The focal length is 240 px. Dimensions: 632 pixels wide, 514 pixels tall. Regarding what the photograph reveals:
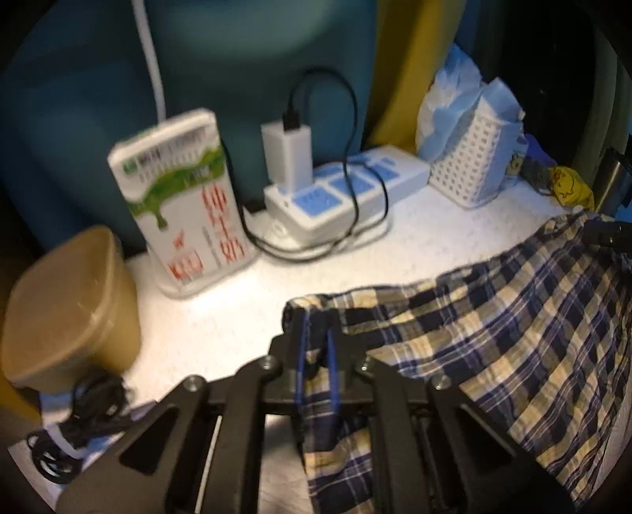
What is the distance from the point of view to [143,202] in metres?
0.109

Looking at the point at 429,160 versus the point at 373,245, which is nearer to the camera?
the point at 373,245

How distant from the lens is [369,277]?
18.3cm

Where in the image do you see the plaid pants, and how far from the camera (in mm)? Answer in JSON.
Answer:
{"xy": [494, 348], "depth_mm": 119}

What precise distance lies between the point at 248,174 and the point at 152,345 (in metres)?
0.167

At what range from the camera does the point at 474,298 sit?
147mm

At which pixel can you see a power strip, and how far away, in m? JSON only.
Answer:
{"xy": [344, 194], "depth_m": 0.210}

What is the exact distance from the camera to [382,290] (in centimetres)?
15.7

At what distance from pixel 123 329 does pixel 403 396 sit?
164 mm

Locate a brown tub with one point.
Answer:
(67, 305)

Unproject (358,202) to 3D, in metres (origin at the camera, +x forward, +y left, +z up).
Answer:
(0.203, -0.038, 0.045)

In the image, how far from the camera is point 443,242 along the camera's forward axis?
0.674ft

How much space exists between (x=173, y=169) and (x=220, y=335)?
110 millimetres

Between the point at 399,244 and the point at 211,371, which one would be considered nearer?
the point at 211,371

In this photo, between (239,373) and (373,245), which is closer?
(239,373)

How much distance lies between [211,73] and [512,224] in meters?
0.342

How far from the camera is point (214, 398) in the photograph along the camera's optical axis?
6.5 cm

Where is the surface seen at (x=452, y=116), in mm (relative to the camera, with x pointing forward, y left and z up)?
(178, -134, 135)

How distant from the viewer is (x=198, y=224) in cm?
14.0

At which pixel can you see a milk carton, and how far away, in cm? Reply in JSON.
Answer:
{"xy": [182, 214], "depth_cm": 12.9}

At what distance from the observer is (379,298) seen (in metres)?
0.151
